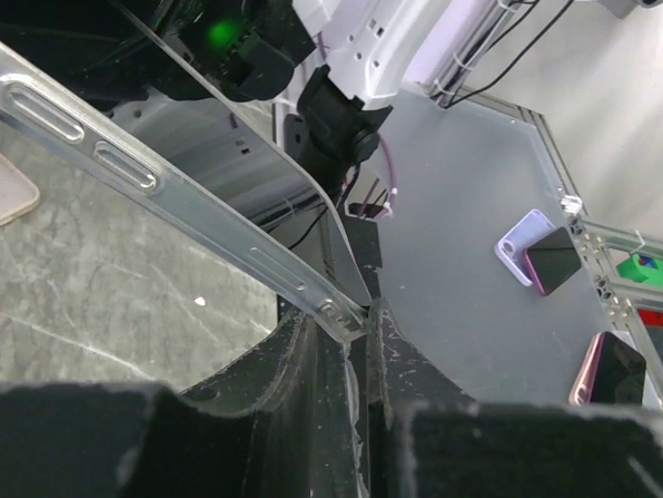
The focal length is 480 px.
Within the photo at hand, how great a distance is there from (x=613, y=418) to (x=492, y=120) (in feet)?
3.011

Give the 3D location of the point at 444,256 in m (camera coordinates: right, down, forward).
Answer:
(0.146, 0.010, 0.610)

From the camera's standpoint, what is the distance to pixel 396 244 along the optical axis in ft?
1.922

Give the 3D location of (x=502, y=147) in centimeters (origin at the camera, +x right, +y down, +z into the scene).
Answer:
(30.3, -18.0, 83.1)

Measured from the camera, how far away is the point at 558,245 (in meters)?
0.690

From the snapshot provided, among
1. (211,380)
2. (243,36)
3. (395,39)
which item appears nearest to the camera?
(211,380)

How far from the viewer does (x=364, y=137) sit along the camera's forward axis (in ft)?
1.570

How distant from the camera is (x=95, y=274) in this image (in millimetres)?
423

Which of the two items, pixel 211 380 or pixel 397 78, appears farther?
pixel 397 78

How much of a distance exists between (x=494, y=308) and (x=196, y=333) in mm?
365

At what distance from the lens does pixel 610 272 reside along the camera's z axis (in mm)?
747

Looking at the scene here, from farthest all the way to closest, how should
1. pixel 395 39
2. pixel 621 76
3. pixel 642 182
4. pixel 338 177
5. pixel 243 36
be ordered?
pixel 642 182 > pixel 621 76 > pixel 338 177 > pixel 395 39 > pixel 243 36

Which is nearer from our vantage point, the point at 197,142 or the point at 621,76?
the point at 197,142

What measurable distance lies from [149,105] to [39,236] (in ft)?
1.089

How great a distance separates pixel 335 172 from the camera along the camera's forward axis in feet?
1.711

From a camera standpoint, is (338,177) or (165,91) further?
(338,177)

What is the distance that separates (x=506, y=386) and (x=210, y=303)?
13.27 inches

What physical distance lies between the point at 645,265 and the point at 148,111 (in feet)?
2.924

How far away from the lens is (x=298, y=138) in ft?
1.993

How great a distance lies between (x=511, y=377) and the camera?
0.543m

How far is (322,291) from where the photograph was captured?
0.133 metres

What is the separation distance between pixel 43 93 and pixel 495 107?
0.931 m

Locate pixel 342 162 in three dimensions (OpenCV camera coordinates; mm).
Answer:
(12, -92, 509)
